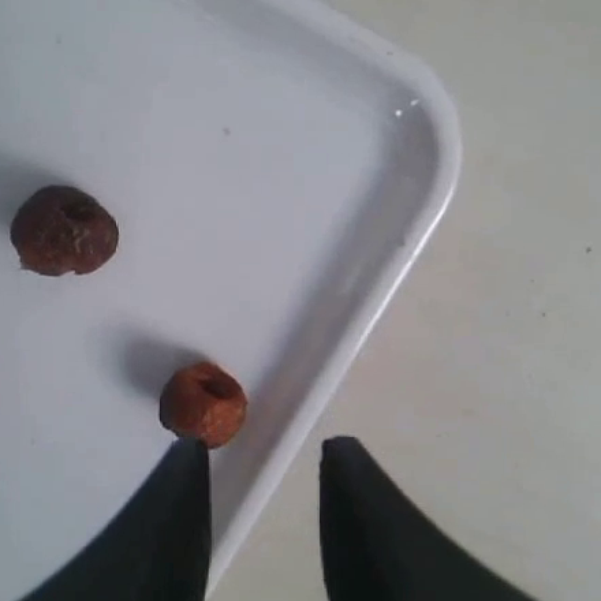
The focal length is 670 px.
fingertips to the tray near (271, 153), forward component along the gripper's axis only?
9.7 cm.
What's the left-right separation from the fingertips to the tray near (271, 153)?
Right 0.3 cm.
